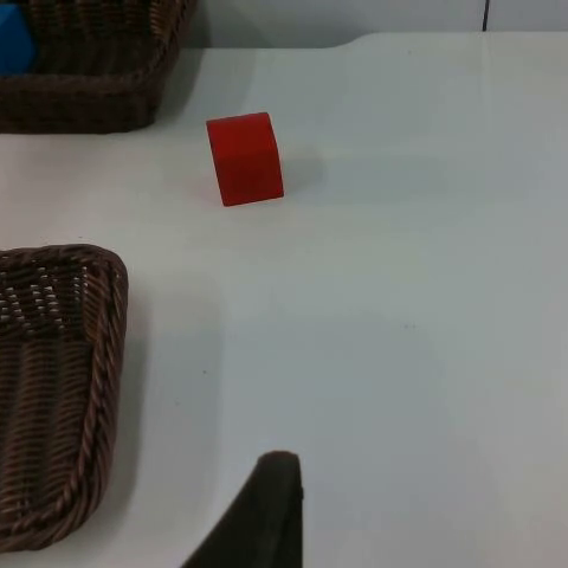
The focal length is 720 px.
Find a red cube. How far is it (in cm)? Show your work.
Pixel: (243, 141)
Endpoints: (237, 116), (254, 201)
Size in pixels = sqrt((254 - 237)**2 + (201 - 116)**2) = 87 px
Physical size ~ 6.5 cm
Distance = focal length * physical size / size in pixels = 720 * 6.5 / 87 = 53.8 cm
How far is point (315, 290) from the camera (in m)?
0.507
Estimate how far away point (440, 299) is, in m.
0.496
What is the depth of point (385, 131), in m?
0.620
